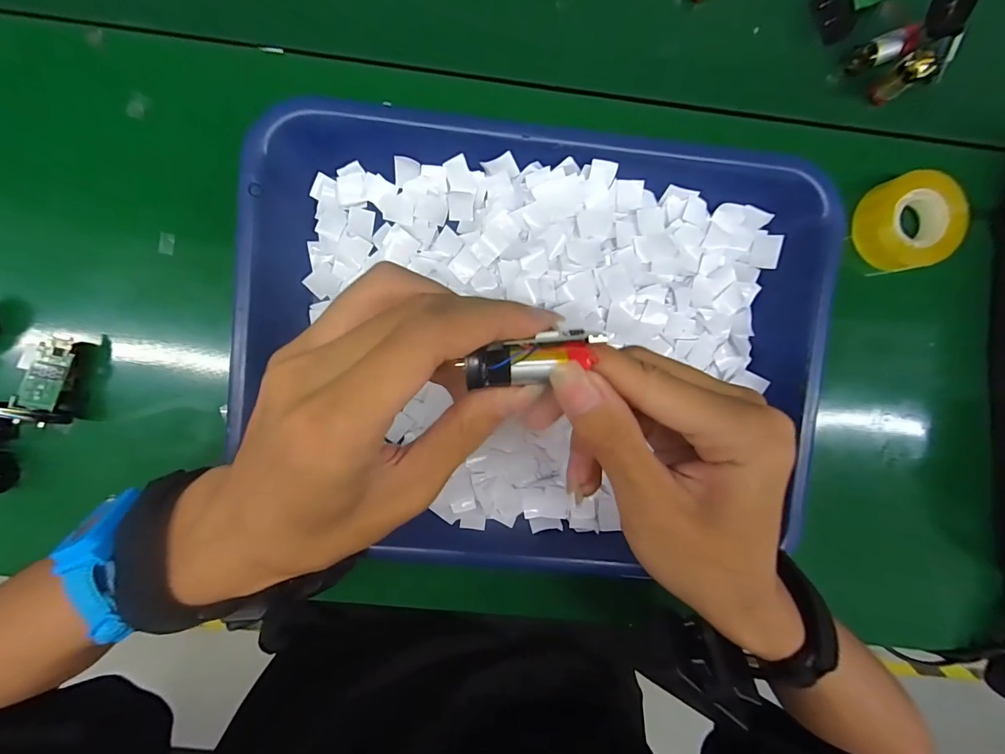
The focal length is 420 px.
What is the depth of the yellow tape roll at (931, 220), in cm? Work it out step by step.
Opposite edges: (850, 221), (970, 220)
Real size ~ 7.5 cm
Size in the image = sqrt((970 - 850)**2 + (221 - 220)**2) = 120 px
Distance from the camera = focal length * real size / size in the image = 420 * 7.5 / 120 = 26.2 cm
